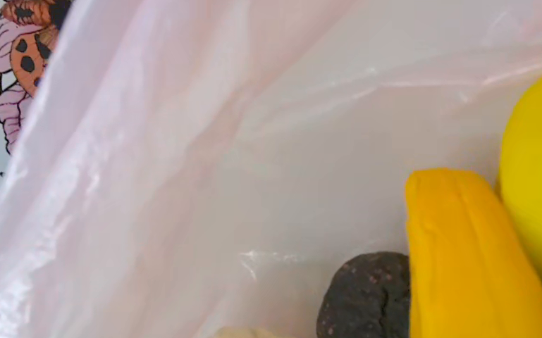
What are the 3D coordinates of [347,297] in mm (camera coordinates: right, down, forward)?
(25, 39, 148)

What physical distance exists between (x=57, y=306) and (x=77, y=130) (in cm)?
3.6

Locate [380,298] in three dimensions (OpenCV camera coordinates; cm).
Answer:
(3.4, 3.7, 13.9)

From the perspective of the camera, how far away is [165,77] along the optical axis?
9.3 centimetres

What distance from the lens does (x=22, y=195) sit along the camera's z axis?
0.09 meters

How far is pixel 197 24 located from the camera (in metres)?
0.10

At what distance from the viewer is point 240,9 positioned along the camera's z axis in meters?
0.10

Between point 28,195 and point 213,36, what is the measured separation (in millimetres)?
45

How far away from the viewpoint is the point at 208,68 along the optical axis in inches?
3.95

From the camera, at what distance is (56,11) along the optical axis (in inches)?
17.60

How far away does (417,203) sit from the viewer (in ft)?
0.41

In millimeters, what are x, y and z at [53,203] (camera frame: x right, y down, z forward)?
(-41, 7, 91)

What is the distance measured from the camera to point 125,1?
8.6 centimetres

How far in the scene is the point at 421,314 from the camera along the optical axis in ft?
0.35

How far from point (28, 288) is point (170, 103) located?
0.04 m
